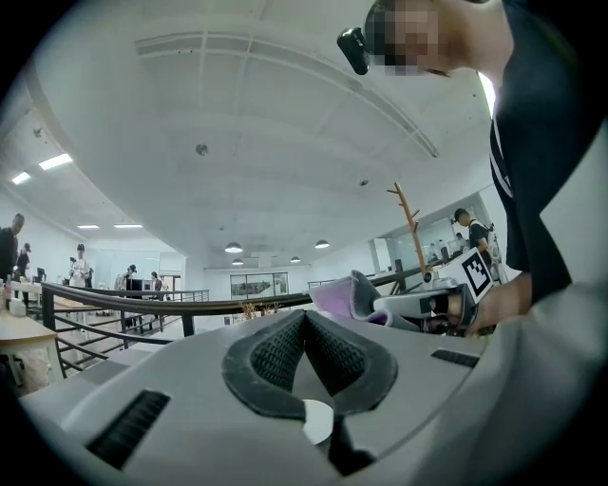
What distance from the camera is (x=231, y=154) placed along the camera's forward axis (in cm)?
252.6

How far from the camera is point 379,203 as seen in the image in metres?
4.350

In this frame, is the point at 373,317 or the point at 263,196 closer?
the point at 373,317

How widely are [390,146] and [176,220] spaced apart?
550.9 cm

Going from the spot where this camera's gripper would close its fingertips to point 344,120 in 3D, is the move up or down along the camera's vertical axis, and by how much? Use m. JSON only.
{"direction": "up", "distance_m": 2.237}

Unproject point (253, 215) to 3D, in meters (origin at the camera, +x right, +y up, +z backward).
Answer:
(-1.818, 0.842, -4.910)

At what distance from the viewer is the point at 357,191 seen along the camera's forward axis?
14.364 feet

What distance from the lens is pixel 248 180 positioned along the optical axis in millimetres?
3384

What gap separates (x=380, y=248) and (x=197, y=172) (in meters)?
6.342

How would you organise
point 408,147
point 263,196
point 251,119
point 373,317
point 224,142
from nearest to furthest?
point 373,317
point 251,119
point 224,142
point 408,147
point 263,196

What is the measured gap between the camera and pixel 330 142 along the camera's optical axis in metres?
2.629

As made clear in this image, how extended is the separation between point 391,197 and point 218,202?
5.269 metres

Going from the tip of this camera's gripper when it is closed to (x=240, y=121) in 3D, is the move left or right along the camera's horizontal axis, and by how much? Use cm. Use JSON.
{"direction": "left", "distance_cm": 109.4}

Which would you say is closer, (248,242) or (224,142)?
(224,142)

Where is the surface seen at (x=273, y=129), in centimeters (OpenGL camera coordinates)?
(-56.7, 200.7, -220.7)

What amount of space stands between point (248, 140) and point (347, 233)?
15.485 feet

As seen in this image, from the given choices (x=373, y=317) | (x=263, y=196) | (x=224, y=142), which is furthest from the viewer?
(x=263, y=196)

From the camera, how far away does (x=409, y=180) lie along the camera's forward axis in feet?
10.933

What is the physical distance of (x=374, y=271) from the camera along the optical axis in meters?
4.740

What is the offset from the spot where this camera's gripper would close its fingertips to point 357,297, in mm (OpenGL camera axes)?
(64, -25, -70)

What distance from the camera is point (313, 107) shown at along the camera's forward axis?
1.880 m

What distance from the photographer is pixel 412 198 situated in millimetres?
3368

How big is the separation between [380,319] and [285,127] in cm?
299.6

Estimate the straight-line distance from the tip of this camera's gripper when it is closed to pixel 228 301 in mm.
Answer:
868

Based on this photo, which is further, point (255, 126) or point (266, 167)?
point (266, 167)

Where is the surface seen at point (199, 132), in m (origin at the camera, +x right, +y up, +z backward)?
(-1.863, 1.903, -1.840)

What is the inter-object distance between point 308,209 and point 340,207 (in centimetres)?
123.6
